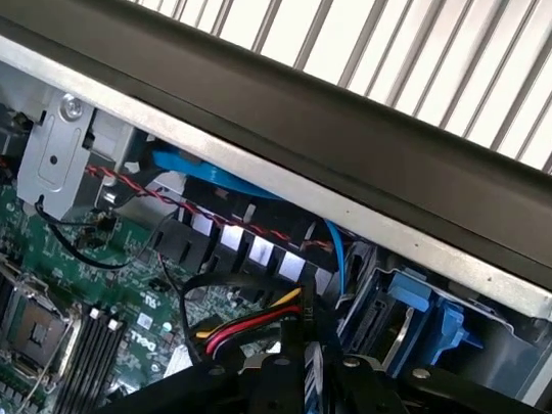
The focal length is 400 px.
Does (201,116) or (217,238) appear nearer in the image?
(201,116)

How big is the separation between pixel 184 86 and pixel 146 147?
0.049m

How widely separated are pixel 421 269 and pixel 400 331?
2.9 cm

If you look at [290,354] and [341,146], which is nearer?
[290,354]

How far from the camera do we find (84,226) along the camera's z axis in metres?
0.356

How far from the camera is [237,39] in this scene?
34.6 centimetres

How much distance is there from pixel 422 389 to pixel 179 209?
19.3cm

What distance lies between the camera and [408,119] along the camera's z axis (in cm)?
15.4

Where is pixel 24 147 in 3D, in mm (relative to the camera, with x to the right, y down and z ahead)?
(-230, -54, 367)

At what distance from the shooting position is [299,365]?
0.341 feet

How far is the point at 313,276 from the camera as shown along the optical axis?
0.231m

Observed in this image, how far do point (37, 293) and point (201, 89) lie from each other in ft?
1.024

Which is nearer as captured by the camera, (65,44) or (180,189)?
(65,44)

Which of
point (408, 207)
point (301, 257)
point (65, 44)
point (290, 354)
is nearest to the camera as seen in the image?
point (290, 354)

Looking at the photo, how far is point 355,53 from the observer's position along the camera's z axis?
1.063ft

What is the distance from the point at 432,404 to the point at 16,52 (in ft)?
0.735

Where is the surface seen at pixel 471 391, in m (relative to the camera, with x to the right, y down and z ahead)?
(0.047, 0.044, 0.094)

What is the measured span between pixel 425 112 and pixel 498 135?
5.5cm

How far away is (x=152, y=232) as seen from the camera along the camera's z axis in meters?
0.351

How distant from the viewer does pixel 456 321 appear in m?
0.175

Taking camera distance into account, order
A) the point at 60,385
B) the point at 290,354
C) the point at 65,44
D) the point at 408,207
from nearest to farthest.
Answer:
the point at 290,354, the point at 408,207, the point at 65,44, the point at 60,385

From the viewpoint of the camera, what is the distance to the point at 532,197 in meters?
0.139

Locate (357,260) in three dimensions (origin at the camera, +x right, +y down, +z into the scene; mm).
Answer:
(47, 31, 233)
